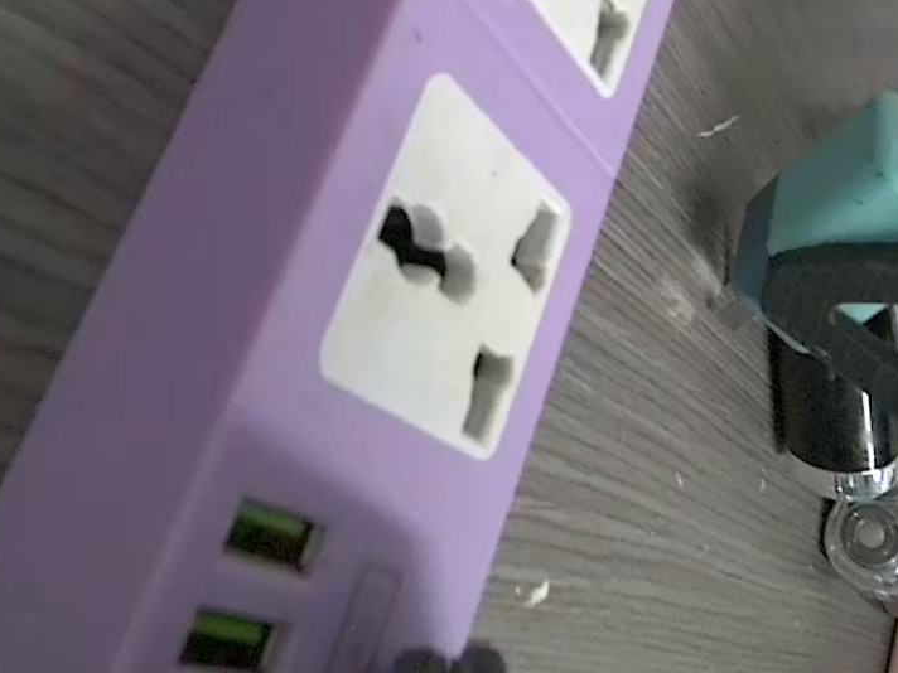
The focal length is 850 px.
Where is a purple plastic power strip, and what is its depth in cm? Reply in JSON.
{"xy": [194, 415], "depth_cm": 7.8}
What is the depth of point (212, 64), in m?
0.10
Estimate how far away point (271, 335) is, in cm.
7.9
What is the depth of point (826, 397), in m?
0.24
